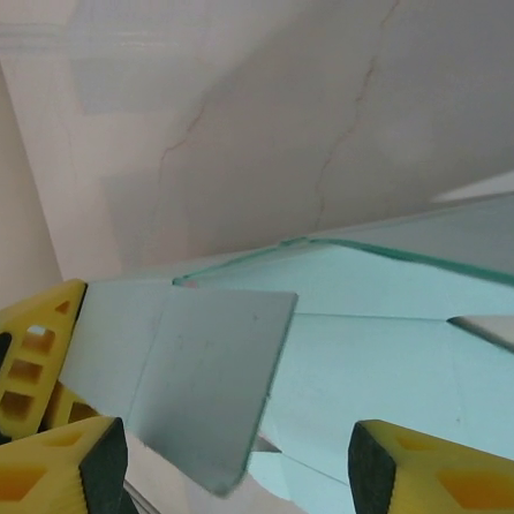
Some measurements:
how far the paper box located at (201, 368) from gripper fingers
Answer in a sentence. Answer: Distance from the claw tips to the paper box located at (201, 368) is estimated at 1.7 cm.
